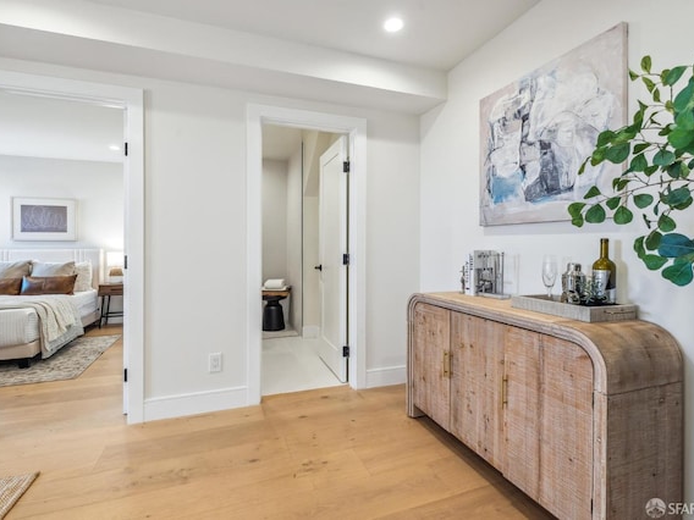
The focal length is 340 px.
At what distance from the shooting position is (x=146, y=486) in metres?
1.61

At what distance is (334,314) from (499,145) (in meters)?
1.93

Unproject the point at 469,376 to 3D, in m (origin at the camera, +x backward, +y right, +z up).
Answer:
(-1.81, 0.64, -0.61)

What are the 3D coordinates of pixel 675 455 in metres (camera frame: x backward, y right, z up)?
(-1.31, 1.21, -0.72)

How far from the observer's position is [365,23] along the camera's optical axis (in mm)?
2061

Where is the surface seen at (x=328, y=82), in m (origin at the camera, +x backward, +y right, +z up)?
(-2.31, -0.13, 1.19)

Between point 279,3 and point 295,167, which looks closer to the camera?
point 279,3

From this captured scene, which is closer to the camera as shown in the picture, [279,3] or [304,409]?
[279,3]

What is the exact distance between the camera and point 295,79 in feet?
7.46

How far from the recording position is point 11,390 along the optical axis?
266 centimetres

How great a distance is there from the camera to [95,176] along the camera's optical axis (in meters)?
5.08

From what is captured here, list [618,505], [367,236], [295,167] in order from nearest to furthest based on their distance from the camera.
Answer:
[618,505]
[367,236]
[295,167]

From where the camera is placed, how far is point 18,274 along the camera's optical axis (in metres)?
4.26

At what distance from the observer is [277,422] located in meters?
2.23

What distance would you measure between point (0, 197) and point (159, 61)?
462 centimetres

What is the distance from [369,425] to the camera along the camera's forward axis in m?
2.21

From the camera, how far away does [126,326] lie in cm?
222

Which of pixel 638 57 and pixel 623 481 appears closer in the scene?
pixel 623 481

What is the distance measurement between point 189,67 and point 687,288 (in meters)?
2.71

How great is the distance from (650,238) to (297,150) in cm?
405

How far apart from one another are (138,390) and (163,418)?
253 millimetres

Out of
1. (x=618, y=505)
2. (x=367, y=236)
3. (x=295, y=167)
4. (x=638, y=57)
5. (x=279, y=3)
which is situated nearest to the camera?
(x=618, y=505)

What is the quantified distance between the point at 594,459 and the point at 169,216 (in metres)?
2.51
